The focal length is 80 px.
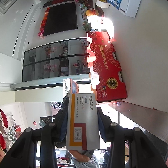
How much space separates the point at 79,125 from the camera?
89mm

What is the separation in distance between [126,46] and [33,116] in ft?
7.729

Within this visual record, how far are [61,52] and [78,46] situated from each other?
40.6 centimetres

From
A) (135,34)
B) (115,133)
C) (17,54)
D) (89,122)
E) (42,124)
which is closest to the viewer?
(115,133)

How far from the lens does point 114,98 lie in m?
0.202

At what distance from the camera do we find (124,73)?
216 mm

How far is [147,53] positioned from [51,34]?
256.7 centimetres

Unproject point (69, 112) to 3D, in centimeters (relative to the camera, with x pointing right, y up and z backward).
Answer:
(-2.0, -3.8, -10.1)

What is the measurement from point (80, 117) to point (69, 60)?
1775 millimetres

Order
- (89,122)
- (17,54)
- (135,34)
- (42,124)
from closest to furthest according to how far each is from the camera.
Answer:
(89,122)
(135,34)
(42,124)
(17,54)

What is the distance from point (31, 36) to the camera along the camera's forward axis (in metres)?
1.963

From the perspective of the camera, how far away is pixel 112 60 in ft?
0.778

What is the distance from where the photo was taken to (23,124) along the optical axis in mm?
1647

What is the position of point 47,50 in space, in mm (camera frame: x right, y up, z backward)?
(-931, 868, -1787)

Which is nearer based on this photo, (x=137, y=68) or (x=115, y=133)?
(x=115, y=133)

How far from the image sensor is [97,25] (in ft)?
1.300

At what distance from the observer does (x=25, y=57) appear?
1.849 m

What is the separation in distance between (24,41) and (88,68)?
216.4 cm

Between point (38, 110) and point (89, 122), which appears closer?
point (89, 122)

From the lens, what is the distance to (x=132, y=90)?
0.180 metres

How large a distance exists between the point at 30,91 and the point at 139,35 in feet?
5.782

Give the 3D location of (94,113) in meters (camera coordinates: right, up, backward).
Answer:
(0.013, -0.039, -0.102)

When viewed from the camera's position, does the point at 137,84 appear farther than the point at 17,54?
No
